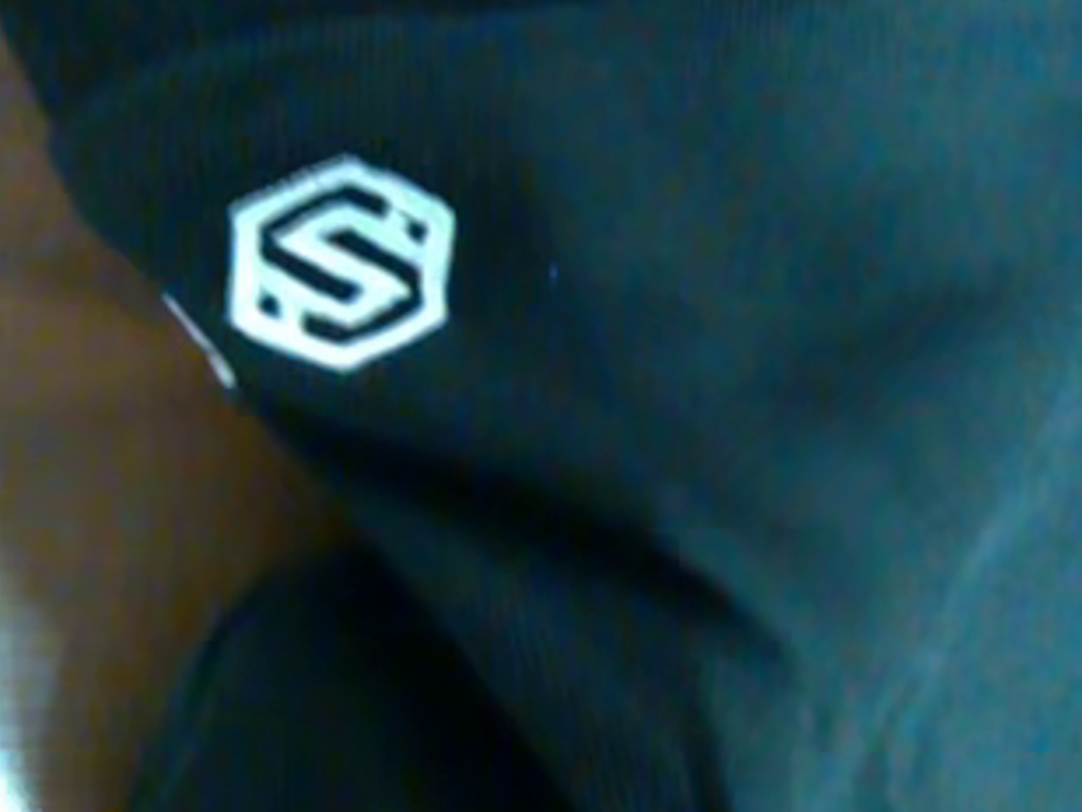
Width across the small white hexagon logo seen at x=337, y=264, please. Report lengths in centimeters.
Roughly 2.2cm.

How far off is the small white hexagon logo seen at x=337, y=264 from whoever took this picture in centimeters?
It's roughly 11.6cm from the lens.

